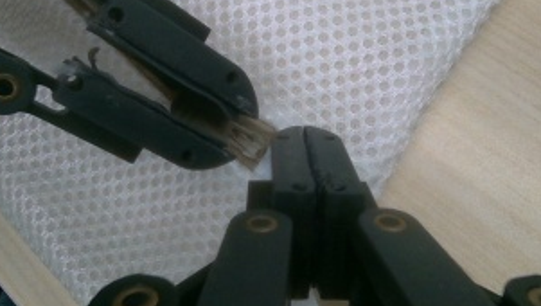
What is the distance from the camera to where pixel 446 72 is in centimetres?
11.0

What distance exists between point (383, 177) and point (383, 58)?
0.03 metres

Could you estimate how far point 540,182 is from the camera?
0.351ft

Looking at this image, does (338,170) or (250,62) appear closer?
(338,170)

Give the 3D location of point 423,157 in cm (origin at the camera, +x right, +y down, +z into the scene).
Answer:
(4.4, 0.1, 11.2)

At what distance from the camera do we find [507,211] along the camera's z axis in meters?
0.11

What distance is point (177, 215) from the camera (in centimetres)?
11.1

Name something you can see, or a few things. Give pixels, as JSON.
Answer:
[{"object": "mesh", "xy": [354, 9]}]

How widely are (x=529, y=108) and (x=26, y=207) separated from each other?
0.502 feet

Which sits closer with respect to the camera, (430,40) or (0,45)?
(430,40)

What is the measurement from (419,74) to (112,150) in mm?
83

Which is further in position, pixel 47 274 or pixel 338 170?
pixel 47 274

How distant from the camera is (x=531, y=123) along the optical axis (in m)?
0.11

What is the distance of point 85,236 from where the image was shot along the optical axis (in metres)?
0.12

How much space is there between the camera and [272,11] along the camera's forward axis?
120mm

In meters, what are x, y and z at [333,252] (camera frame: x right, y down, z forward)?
(0.011, 0.018, 0.070)

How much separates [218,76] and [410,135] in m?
0.06

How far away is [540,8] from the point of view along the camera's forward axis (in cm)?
11.2
